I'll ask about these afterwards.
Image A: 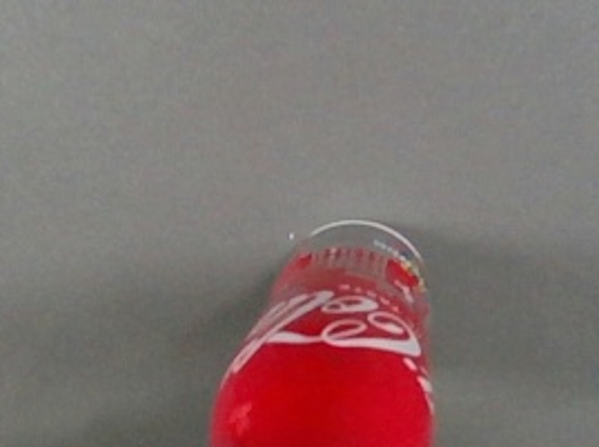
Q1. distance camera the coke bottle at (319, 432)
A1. 6.3 inches.

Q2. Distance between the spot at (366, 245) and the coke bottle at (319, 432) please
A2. 4.4 inches.

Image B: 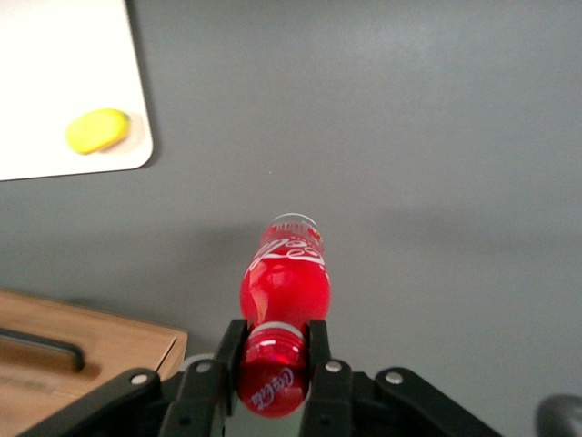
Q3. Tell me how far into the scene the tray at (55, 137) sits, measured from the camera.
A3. 18.6 inches.

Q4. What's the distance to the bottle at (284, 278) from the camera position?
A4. 6.7 inches.

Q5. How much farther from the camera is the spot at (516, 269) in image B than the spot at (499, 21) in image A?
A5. 10.0 inches.

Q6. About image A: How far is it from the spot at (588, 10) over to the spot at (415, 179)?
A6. 3.1 inches.

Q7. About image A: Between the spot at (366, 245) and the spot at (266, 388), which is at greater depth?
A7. The spot at (366, 245).

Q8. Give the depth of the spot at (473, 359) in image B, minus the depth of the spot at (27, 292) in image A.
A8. 10.3 inches.

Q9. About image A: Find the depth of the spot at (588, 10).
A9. 10.7 inches.

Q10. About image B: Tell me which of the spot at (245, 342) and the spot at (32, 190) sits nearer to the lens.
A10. The spot at (245, 342).

